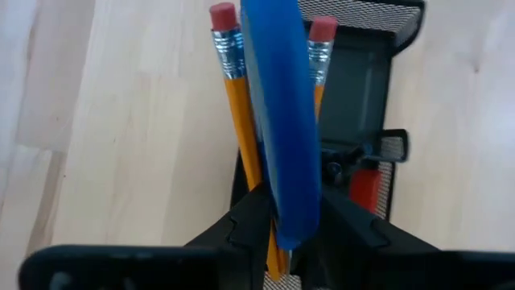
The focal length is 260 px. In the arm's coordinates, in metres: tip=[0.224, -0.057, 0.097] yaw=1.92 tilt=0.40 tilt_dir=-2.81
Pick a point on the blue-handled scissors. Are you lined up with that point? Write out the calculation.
Blue-handled scissors: at (282, 121)
Where the gripper would land: (283, 193)
Gap right in the picture ≈ -0.006 m
Gap up in the picture ≈ 0.022 m
Picture right, in the arm's axes = (cos(yaw), sin(yaw)) = (cos(1.92), sin(1.92)) = (-0.342, 0.940)
Picture up, in the arm's axes = (-sin(yaw), cos(yaw)) = (-0.940, -0.342)
Move = gap right × picture right + gap up × picture up = -0.006 × (-0.342, 0.940) + 0.022 × (-0.940, -0.342) = (-0.019, -0.013) m
Target = tip + move = (0.224, -0.057) + (-0.019, -0.013) = (0.205, -0.070) m
Length of the move = √((-0.019)² + (-0.013)²) = 0.023 m
Lined up (within 0.02 m)? 0.023 ≥ 0.02, so no
